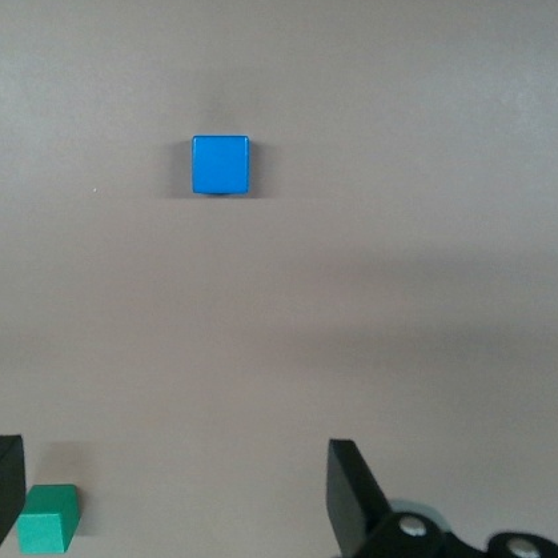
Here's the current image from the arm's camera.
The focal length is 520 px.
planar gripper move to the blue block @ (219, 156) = Right 0.017 m, then up 0.120 m.
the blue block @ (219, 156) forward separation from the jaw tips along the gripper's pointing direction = 0.306 m.
